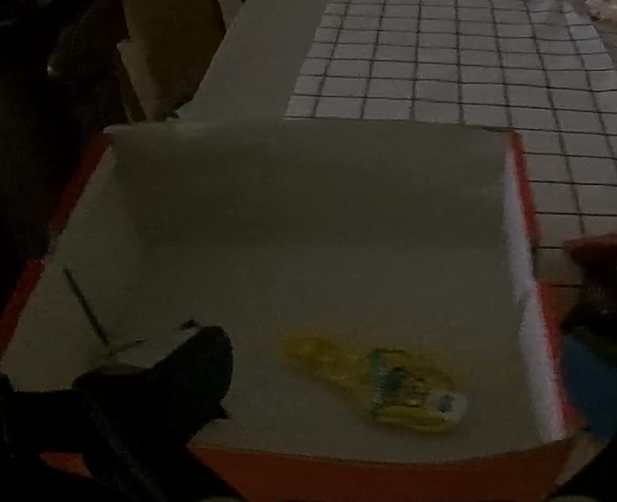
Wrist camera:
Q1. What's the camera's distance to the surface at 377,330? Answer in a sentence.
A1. It's 39.4 cm away.

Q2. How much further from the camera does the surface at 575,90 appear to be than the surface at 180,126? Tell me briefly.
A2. 18.0 cm more distance.

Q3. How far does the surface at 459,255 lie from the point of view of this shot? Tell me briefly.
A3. Somewhere near 42.9 cm.

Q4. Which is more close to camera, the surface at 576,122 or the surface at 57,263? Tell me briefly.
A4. The surface at 57,263.

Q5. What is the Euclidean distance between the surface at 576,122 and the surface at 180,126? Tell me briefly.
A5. 37.7 cm or so.

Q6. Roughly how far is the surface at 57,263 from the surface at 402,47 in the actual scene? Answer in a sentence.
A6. My estimate is 47.3 cm.

